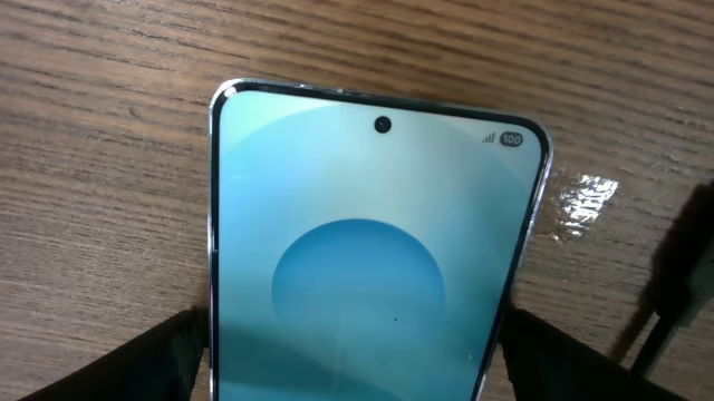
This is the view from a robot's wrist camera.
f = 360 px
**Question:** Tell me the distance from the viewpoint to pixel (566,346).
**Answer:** approx. 7.2 centimeters

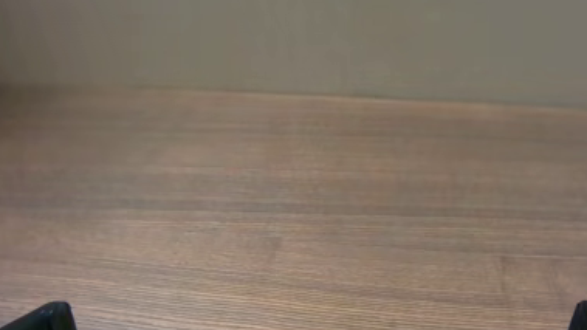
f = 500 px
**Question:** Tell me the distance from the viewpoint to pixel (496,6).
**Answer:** approx. 55.2 centimeters

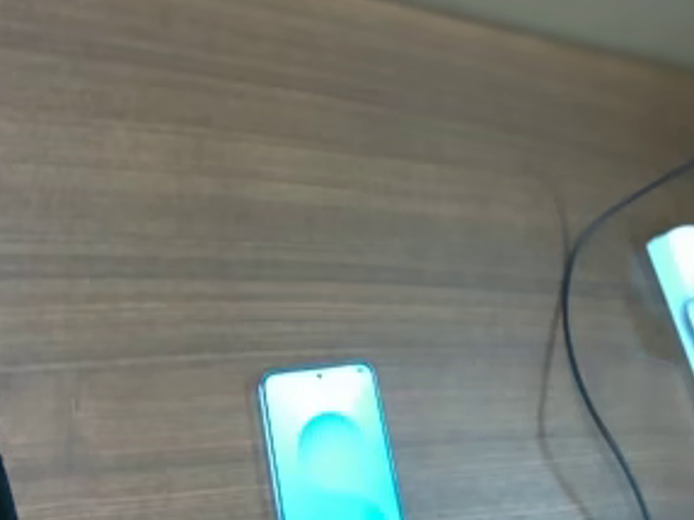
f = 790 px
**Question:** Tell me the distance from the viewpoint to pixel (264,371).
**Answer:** approx. 44.8 centimeters

